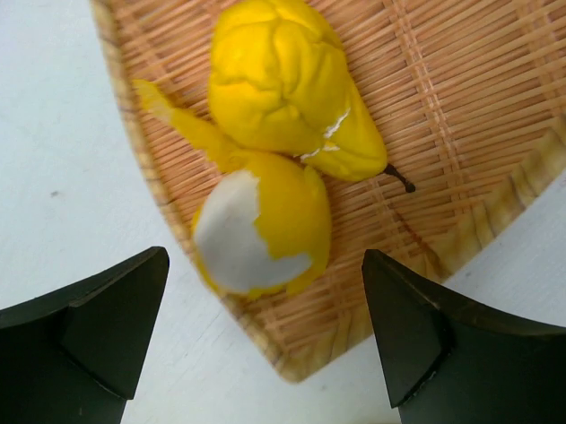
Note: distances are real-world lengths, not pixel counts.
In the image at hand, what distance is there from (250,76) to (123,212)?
0.139 metres

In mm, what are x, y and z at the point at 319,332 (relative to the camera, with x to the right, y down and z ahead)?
(20, 64, 187)

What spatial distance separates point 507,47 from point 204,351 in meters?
0.233

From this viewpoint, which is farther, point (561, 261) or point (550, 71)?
point (561, 261)

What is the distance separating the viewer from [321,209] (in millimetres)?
149

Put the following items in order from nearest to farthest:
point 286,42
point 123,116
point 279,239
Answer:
point 286,42 → point 279,239 → point 123,116

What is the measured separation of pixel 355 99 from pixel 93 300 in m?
0.114

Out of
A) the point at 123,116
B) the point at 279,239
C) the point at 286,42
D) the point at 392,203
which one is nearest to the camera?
the point at 286,42

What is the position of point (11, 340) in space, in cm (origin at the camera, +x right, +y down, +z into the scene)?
(-5.0, 2.4, 6.3)

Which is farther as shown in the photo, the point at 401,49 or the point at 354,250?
the point at 354,250

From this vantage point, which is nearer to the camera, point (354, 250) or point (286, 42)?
point (286, 42)

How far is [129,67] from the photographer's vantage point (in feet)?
0.616

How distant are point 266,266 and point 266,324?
70mm

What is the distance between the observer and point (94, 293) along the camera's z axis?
9.2 centimetres

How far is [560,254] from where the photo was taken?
6.93 inches

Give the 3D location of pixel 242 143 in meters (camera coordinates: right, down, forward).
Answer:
(-0.017, -0.028, 0.145)

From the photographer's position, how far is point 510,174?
0.474 ft

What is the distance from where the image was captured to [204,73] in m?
0.179

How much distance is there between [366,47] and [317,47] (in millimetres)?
47

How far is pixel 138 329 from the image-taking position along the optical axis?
0.119 m

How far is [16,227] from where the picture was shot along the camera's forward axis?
24.0 centimetres

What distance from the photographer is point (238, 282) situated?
147mm

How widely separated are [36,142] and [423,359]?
0.246 m
